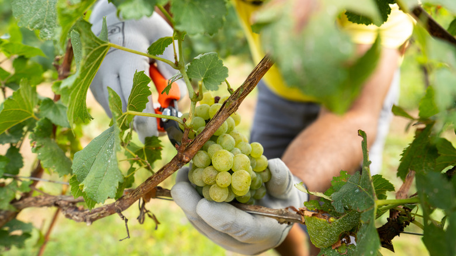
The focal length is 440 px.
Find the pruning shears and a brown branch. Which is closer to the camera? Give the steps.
Pruning shears: at (167, 106), depth ~ 60.2 cm
Brown branch: at (181, 152), depth ~ 46.7 cm
Compare the depths: 46.7 < 60.2
Closer to the camera: brown branch
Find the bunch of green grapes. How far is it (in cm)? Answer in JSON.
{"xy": [227, 160], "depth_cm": 48.7}
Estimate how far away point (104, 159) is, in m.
0.432
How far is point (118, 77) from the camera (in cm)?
63.8
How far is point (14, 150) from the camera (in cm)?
66.1
